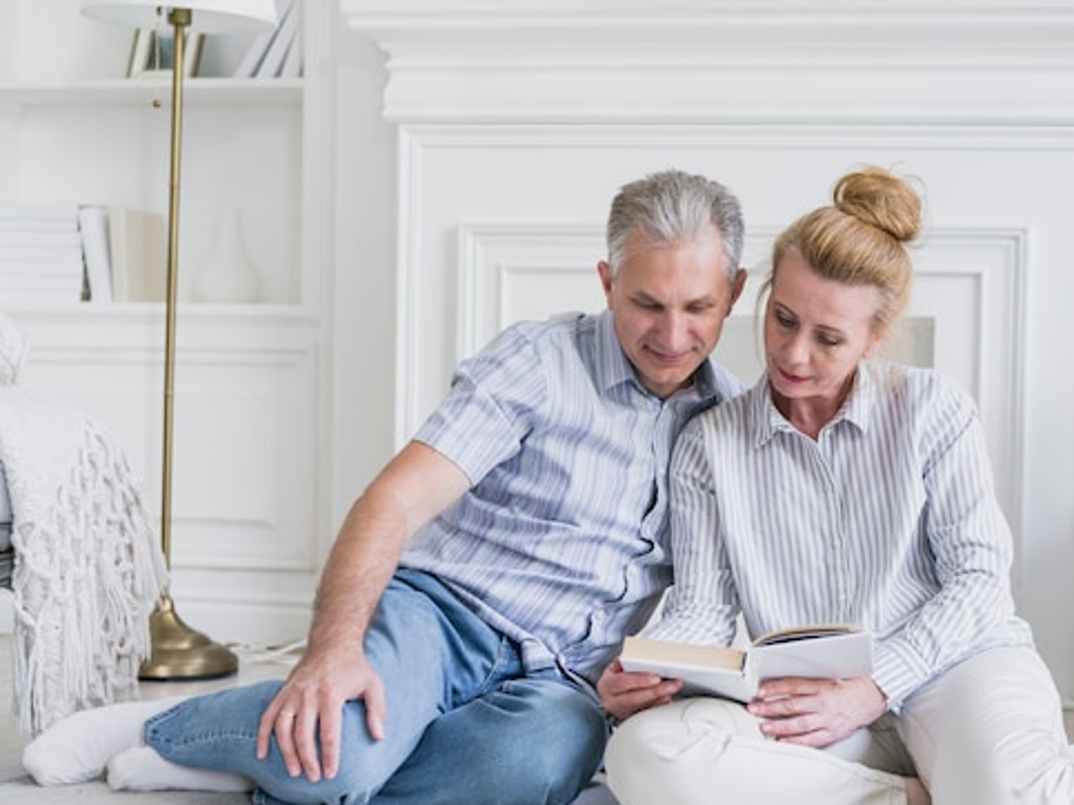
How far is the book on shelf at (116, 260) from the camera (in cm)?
355.5
